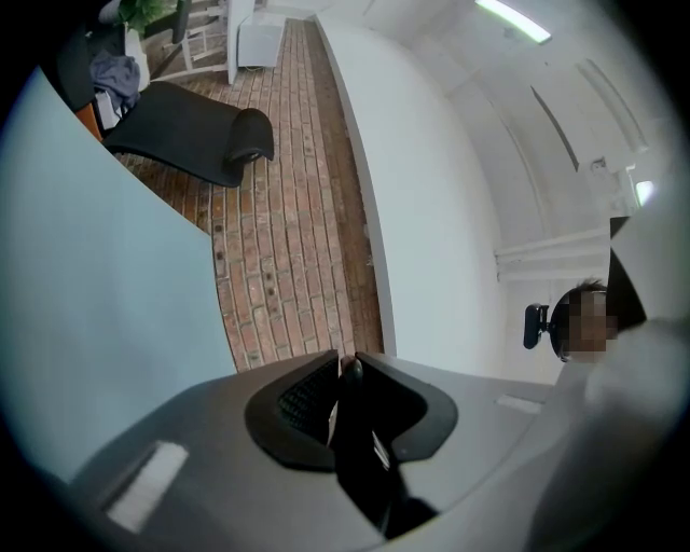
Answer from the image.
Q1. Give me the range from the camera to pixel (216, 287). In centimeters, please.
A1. 52.6 centimeters or so.

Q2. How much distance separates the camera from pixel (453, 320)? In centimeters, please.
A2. Its depth is about 85.1 centimeters.

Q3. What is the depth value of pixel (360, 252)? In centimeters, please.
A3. It's 78.0 centimeters away.

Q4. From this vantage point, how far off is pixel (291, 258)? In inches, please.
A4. It's 25.6 inches away.

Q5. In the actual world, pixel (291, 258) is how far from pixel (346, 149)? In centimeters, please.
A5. That's roughly 68.3 centimeters.

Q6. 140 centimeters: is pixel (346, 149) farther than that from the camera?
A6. no

